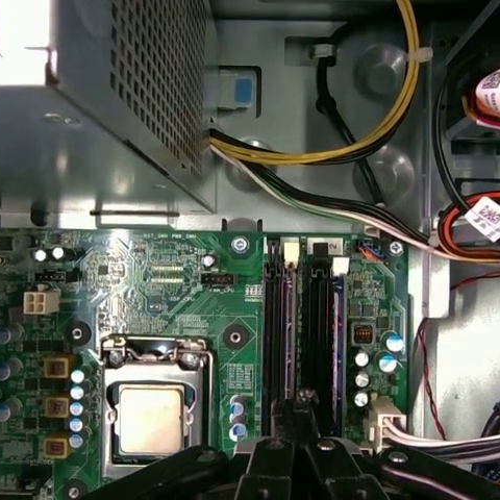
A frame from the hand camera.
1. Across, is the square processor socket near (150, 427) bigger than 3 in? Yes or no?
No
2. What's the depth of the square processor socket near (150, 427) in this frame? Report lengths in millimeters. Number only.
188
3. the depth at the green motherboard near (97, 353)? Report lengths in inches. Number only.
7.6
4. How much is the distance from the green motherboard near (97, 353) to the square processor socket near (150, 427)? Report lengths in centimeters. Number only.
4.2
